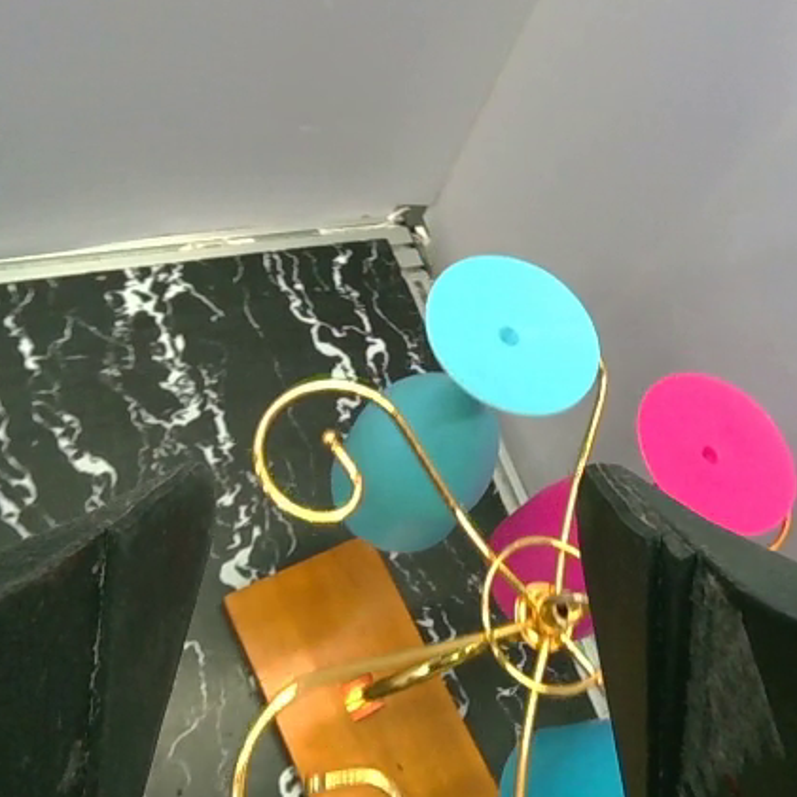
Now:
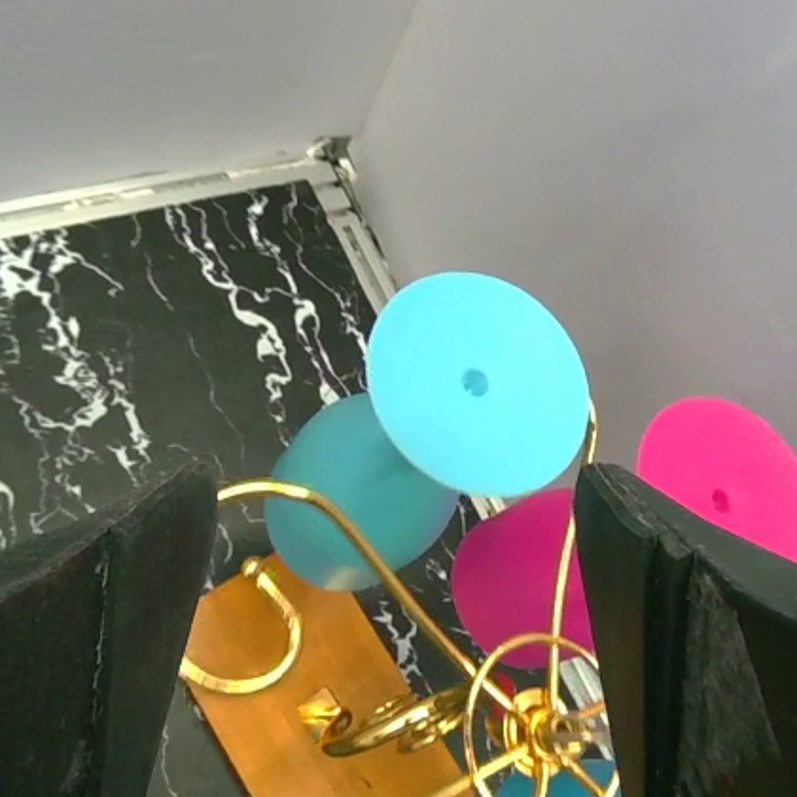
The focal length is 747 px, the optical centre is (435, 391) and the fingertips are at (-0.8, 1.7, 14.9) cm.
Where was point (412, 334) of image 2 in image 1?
[460, 299]
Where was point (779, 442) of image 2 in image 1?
[763, 415]
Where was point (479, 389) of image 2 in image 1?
[512, 340]
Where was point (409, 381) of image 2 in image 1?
[456, 329]
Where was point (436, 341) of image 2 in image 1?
[478, 305]
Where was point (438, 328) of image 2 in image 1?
[480, 295]
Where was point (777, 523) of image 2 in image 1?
[758, 477]
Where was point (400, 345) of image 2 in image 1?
[450, 307]
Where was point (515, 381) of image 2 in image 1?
[540, 336]
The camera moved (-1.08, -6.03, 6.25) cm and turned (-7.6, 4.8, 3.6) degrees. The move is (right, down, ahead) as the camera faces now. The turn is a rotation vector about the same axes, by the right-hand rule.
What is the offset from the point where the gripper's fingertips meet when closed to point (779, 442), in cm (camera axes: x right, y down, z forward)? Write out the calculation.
Match in image 1: (763, 415)
Lens distortion: small
With the camera's turn undone = (763, 415) rotated by (7.6, -4.8, -3.6) degrees = (690, 298)
Shift in y = 298 − 442 = -144 px
Pixels from centre = 298 − 391 = -93 px
Depth = (focal length × move down − pixels from centre × move ahead) ÷ shift = (747 × (-6.03) − (-93) × 6.25) ÷ (-144) = (-4504.41 − (-581.25)) ÷ (-144) = -3923.16 ÷ (-144) = 27.2 cm
Right of the camera = (x − centre x) × depth ÷ focal length = (779 − 435) × 27.2 ÷ 747 = 12.5 cm
Down from the camera = (y − centre y) × depth ÷ focal length = (442 − 391) × 27.2 ÷ 747 = 1.9 cm
From the fingertips = (right, down, depth) − fingertips = (12.5, 1.9, 27.2) − (-0.8, 1.7, 14.9) = (13.3, 0.2, 12.3) cm
Between the fingers? no
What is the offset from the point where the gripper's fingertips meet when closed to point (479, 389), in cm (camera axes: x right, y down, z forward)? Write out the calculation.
Match in image 1: (512, 340)
Lens distortion: small
With the camera's turn undone = (512, 340) rotated by (7.6, -4.8, -3.6) degrees = (443, 237)
Shift in y = 237 − 389 = -152 px
Pixels from centre = 237 − 391 = -154 px
Depth = (focal length × move down − pixels from centre × move ahead) ÷ shift = (747 × (-6.03) − (-154) × 6.25) ÷ (-152) = (-4504.41 − (-962.5)) ÷ (-152) = -3541.91 ÷ (-152) = 23.3 cm
Right of the camera = (x − centre x) × depth ÷ focal length = (479 − 435) × 23.3 ÷ 747 = 1.4 cm
Down from the camera = (y − centre y) × depth ÷ focal length = (389 − 391) × 23.3 ÷ 747 = -0.1 cm
From the fingertips = (right, down, depth) − fingertips = (1.4, -0.1, 23.3) − (-0.8, 1.7, 14.9) = (2.2, -1.8, 8.4) cm
Between the fingers? no
